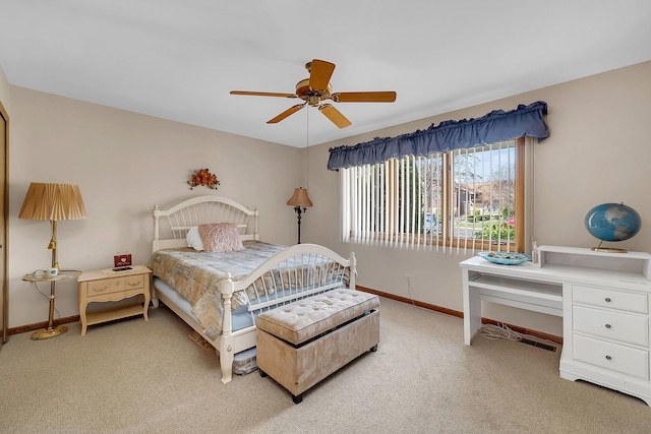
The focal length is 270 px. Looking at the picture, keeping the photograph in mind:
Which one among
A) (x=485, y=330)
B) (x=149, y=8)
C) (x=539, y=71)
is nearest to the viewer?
(x=149, y=8)

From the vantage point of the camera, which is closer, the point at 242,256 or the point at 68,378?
the point at 68,378

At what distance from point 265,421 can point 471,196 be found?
115 inches

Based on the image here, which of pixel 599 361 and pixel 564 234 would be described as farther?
pixel 564 234

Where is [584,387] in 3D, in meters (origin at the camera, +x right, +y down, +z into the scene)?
(1.86, 1.23, 1.96)

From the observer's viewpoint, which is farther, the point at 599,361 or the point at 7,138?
the point at 7,138

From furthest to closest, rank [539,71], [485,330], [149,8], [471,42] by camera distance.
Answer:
[485,330], [539,71], [471,42], [149,8]

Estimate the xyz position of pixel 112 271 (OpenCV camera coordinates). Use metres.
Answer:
(-2.36, 0.61, 3.01)

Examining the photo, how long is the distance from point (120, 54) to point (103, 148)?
1.53m

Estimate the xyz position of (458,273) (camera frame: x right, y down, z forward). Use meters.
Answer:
(1.59, 0.68, 3.25)

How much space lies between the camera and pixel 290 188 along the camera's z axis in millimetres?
5184

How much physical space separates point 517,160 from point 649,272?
136 cm

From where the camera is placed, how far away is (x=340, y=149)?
14.6 feet

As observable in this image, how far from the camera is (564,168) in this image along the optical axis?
2.58 metres

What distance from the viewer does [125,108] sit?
3311 millimetres

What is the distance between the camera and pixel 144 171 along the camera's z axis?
3.53 meters

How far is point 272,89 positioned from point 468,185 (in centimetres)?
240

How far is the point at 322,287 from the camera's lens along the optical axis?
9.10 ft

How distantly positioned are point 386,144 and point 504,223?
176 cm

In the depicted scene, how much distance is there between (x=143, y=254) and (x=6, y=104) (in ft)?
6.40

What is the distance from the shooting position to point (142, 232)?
353 centimetres

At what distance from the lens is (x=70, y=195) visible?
8.86ft

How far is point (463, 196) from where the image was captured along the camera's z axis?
3.19 m
